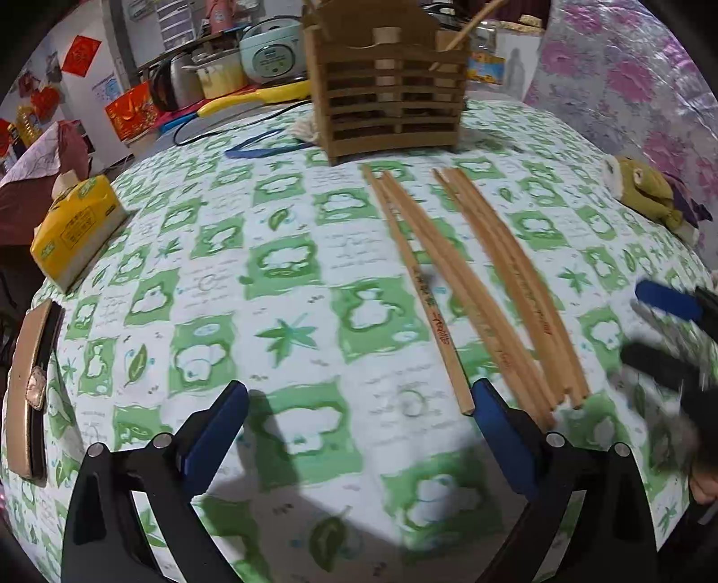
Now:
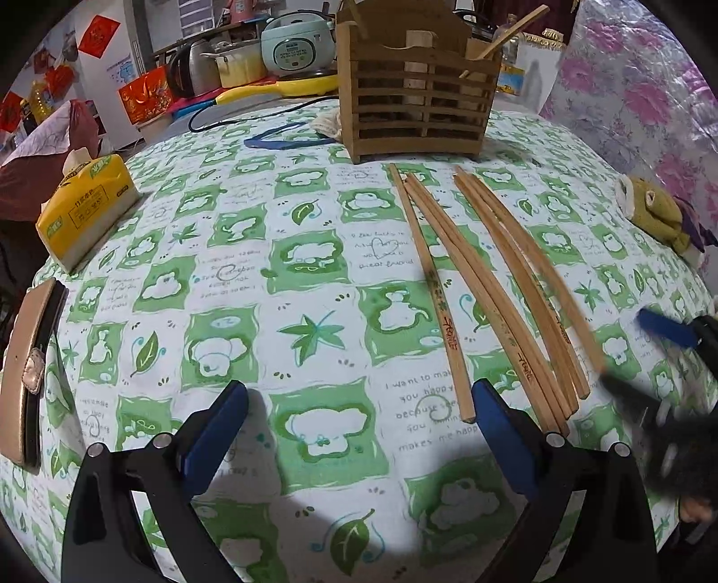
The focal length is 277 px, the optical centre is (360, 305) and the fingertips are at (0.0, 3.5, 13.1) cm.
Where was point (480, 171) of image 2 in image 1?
[458, 163]
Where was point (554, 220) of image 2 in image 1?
[536, 205]
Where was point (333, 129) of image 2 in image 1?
[309, 133]
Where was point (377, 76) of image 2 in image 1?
[347, 76]
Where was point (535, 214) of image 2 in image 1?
[516, 201]
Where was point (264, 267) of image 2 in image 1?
[242, 275]
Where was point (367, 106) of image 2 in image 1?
[340, 107]
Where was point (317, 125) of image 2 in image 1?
[294, 130]
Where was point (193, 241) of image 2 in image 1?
[176, 254]
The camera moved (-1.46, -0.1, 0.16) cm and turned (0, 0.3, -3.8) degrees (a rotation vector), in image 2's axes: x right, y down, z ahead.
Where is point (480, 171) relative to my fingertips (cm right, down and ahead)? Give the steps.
In image 1: (458, 163)
Lens distortion: too large to triangulate
Estimated depth: about 22.9 cm
Right of the camera: about 11.7 cm
Down from the camera: about -13.0 cm
Offset = (right, down, depth) - fingertips = (11.7, -13.0, 22.9) - (0.0, 3.5, 13.1) = (11.7, -16.5, 9.8) cm
Would the fingertips close on that exact spot? no
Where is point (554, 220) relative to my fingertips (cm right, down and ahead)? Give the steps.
In image 1: (536, 205)
Lens distortion: too large to triangulate
Estimated depth: about 19.1 cm
Right of the camera: about 17.1 cm
Down from the camera: about -7.5 cm
Offset = (right, down, depth) - fingertips = (17.1, -7.5, 19.1) - (0.0, 3.5, 13.1) = (17.1, -11.0, 6.0) cm
Would the fingertips close on that exact spot? no
